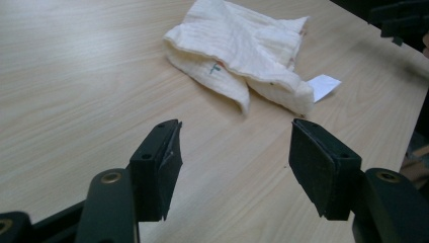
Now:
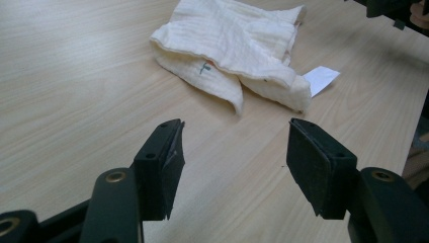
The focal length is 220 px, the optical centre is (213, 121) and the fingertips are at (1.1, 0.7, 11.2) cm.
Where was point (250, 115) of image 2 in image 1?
[255, 116]
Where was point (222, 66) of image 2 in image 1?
[231, 67]
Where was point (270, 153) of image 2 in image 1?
[273, 153]
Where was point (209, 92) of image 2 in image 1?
[218, 91]
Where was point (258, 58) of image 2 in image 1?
[265, 63]
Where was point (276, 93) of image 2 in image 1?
[281, 96]
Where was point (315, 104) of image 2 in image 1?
[317, 110]
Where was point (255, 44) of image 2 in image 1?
[262, 49]
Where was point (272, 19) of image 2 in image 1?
[279, 27]
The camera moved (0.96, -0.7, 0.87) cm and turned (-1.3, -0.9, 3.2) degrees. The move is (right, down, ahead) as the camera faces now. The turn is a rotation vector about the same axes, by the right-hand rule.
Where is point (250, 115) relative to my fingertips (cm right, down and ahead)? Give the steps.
Same point in image 1: (255, 116)
Lens distortion: small
With the camera's turn undone = (255, 116) rotated by (1.3, 0.9, -3.2) degrees = (258, 109)
Parallax in x = 258 - 250 = 8 px, too small to triangulate
Estimated depth ≈ 20.9 cm
Right of the camera = (x - centre x) · depth / focal length = (250 - 213) · 20.9 / 220 = 3.5 cm
Down from the camera = (y - centre y) · depth / focal length = (115 - 121) · 20.9 / 220 = -0.6 cm
From the fingertips = (right, down, depth) - fingertips = (3.5, -0.6, 20.9) - (1.1, 0.7, 11.2) = (2.4, -1.3, 9.7) cm
Would closing now pinch that exact spot? no
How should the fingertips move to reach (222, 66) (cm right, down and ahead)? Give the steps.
Same point in image 1: (231, 67)
Lens distortion: small
With the camera's turn undone = (231, 67) rotated by (1.3, 0.9, -3.2) degrees = (231, 61)
Parallax in x = 231 - 222 = 9 px, too small to triangulate
Estimated depth ≈ 20.0 cm
Right of the camera = (x - centre x) · depth / focal length = (222 - 213) · 20.0 / 220 = 0.8 cm
Down from the camera = (y - centre y) · depth / focal length = (66 - 121) · 20.0 / 220 = -5.0 cm
From the fingertips = (right, down, depth) - fingertips = (0.8, -5.0, 20.0) - (1.1, 0.7, 11.2) = (-0.3, -5.7, 8.8) cm
Would closing now pinch that exact spot? no
